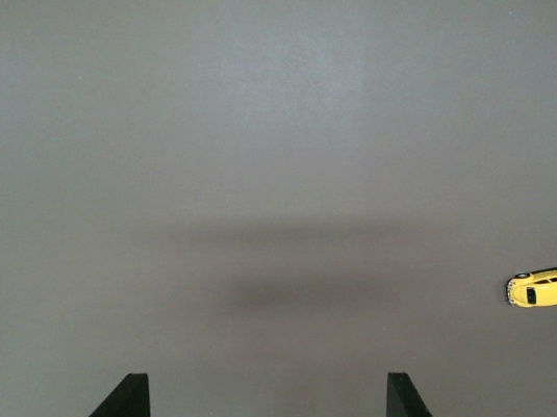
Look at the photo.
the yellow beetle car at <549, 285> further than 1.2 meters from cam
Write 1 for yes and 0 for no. 0
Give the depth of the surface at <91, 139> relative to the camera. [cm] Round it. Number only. 57
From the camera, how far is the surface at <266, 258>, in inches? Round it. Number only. 23
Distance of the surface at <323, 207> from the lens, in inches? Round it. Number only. 22
